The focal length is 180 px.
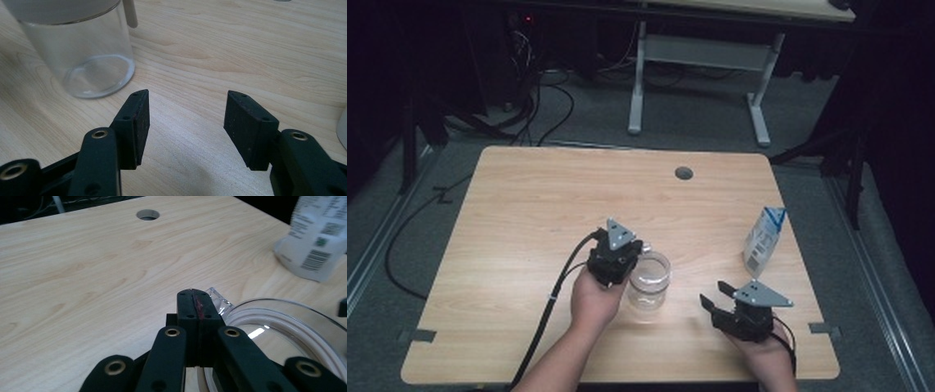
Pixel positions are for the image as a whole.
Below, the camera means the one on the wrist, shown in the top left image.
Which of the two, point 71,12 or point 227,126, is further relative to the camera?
point 71,12

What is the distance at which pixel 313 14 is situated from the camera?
0.288 meters

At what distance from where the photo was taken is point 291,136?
6.6cm

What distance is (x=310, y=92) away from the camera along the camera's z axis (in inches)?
6.94

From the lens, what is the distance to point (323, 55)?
21.6 centimetres

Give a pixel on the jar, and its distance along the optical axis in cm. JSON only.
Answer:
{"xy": [82, 53], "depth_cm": 14.5}

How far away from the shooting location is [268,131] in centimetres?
7.1

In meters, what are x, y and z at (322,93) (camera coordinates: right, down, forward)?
(0.149, -0.004, 0.176)

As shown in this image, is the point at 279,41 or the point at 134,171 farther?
the point at 279,41

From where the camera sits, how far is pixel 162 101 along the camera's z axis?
0.168m

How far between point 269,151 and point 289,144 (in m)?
0.013

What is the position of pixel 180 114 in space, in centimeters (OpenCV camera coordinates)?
(0.6, 1.5, 15.9)

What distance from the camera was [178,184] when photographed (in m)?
0.121

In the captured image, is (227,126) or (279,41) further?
(279,41)

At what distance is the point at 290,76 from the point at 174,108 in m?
0.133

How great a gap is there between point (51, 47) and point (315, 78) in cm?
25.4

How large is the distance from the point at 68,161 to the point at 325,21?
36.9 cm

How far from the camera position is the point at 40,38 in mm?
131
